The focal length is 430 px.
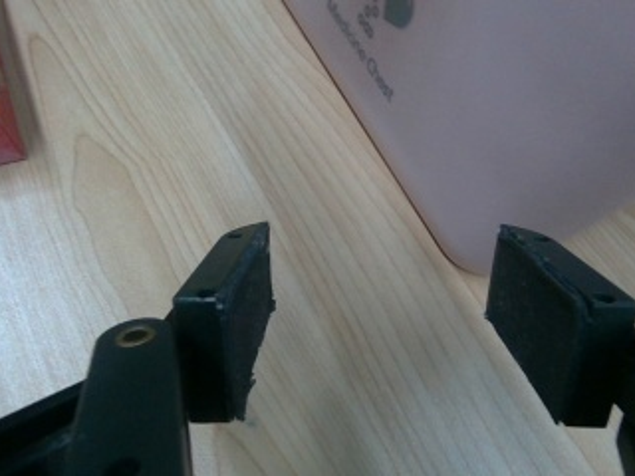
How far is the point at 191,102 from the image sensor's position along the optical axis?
0.197 metres

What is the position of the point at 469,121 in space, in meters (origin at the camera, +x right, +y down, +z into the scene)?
(0.052, -0.040, 0.145)

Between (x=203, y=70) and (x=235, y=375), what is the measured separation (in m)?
0.171

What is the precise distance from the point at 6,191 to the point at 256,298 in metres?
0.131

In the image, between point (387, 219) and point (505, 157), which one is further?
point (387, 219)

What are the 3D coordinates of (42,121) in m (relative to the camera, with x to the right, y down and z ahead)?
(-0.112, -0.047, 0.181)

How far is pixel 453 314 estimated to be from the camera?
0.575 ft

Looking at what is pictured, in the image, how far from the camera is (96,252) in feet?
0.530

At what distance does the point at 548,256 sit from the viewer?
0.265 feet

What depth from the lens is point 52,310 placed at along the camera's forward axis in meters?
0.151

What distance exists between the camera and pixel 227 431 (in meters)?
0.143

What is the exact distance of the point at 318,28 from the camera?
0.677 feet

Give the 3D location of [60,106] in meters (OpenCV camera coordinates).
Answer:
(-0.107, -0.055, 0.185)

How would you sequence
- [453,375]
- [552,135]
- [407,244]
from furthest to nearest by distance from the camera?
[407,244], [453,375], [552,135]

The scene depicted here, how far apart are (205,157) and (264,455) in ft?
0.388

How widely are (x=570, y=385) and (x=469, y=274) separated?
11.8 cm

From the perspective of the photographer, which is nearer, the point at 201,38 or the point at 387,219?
the point at 387,219

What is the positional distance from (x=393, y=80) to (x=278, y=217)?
0.237 ft

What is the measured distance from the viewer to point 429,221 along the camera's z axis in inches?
7.26

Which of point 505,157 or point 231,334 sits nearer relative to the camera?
point 231,334

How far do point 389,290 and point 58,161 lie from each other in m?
0.141

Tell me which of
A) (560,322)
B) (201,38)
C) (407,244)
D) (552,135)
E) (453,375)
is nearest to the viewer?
(560,322)

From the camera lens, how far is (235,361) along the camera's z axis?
0.246 ft
